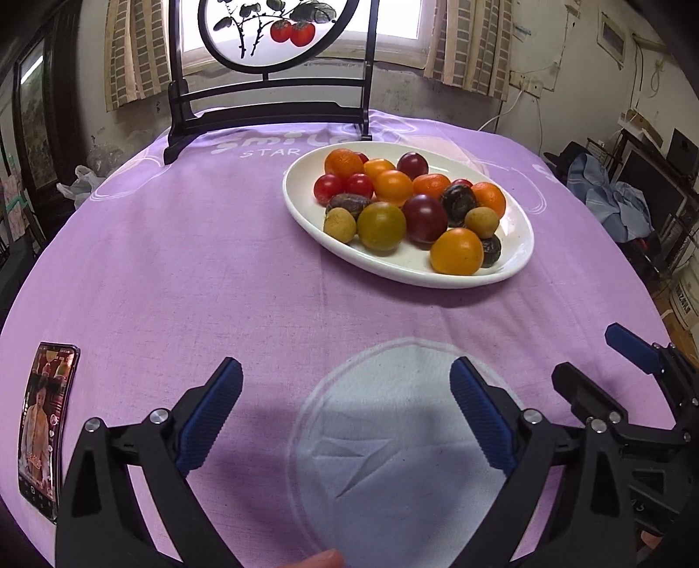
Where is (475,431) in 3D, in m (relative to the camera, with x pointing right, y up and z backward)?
(0.049, -0.054, -0.082)

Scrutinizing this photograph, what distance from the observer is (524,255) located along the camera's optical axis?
18.7 centimetres

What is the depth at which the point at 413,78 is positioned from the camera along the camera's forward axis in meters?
0.785

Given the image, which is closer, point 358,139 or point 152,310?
point 152,310

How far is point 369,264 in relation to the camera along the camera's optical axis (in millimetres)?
168

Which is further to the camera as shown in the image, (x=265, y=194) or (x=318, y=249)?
(x=265, y=194)

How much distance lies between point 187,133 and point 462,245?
0.507 m

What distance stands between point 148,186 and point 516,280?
18.17 inches

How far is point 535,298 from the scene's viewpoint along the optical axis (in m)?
0.203

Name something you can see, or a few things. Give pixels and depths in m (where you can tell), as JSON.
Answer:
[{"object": "purple cloth", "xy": [184, 262], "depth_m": 0.201}, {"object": "white plate", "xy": [516, 267], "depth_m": 0.174}, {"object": "phone", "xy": [44, 428]}, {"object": "fruits", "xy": [406, 206], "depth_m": 0.209}]

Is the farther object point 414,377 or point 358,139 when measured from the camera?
point 358,139

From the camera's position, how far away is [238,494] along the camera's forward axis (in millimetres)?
101

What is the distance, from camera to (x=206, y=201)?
0.852 feet

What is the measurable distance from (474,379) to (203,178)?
13.98 inches

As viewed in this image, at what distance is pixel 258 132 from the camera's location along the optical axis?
0.405 metres

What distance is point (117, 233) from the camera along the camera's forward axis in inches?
8.62

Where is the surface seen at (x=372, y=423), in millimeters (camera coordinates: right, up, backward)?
(15, -75, -135)

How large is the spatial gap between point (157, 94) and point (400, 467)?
1375 millimetres
